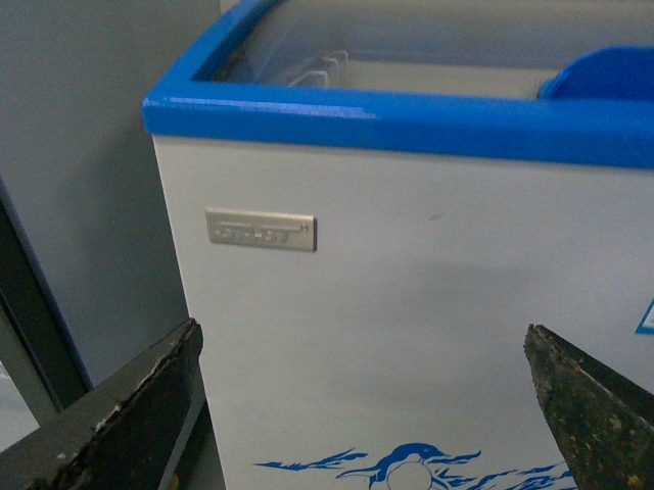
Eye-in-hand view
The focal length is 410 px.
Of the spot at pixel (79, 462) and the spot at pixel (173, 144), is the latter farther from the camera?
yes
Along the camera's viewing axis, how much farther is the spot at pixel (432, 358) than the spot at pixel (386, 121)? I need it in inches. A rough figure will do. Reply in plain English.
By about 3 inches.
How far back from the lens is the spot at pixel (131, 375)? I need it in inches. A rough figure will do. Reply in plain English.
It's 3 inches away.
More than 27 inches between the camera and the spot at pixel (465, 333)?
no
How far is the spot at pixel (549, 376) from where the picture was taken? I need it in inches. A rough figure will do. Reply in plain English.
The camera is 4 inches from the spot at pixel (549, 376).
